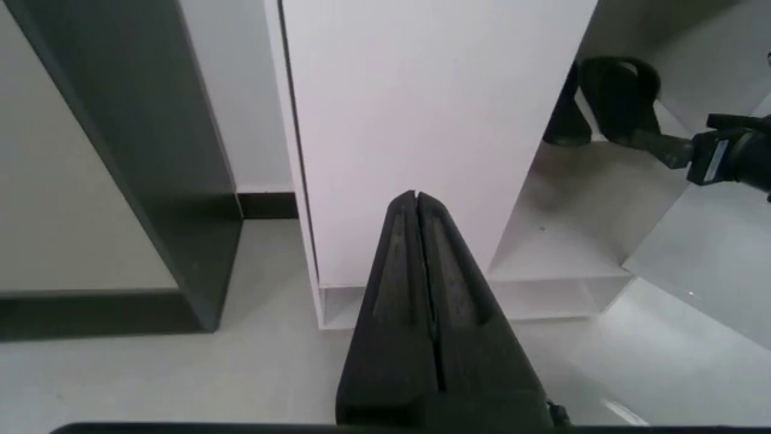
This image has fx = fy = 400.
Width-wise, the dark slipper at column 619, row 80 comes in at 7.2 cm.
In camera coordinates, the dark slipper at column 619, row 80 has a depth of 46.0 cm.
